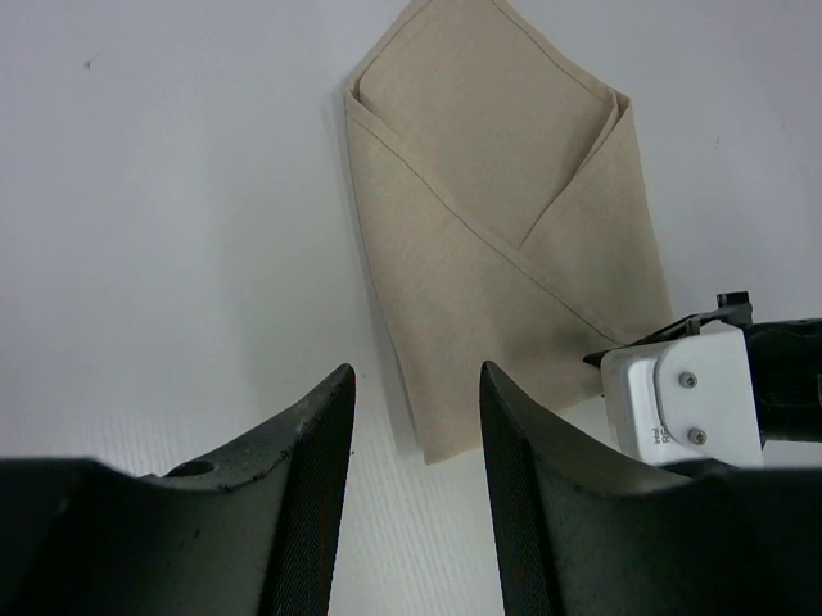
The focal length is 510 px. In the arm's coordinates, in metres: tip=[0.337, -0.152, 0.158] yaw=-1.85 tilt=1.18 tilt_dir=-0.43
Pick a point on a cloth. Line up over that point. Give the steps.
Cloth: at (497, 172)
Spot straight below the gripper: (325, 410)
Error right in the picture ≈ 0.114 m
Error up in the picture ≈ 0.169 m
Picture right, in the arm's axes = (cos(yaw), sin(yaw)) = (cos(-1.85), sin(-1.85)) = (-0.276, -0.961)
Picture up, in the arm's axes = (-sin(yaw), cos(yaw)) = (0.961, -0.276)
Move = error right · picture right + error up · picture up = 0.114 · (-0.276, -0.961) + 0.169 · (0.961, -0.276) = (0.131, -0.156) m
New position = tip + move = (0.337, -0.152) + (0.131, -0.156) = (0.468, -0.308) m
Distance to move = √(0.131² + (-0.156)²) = 0.204 m
Lined up to begin with (within 0.02 m)? 0.204 ≥ 0.02, so no
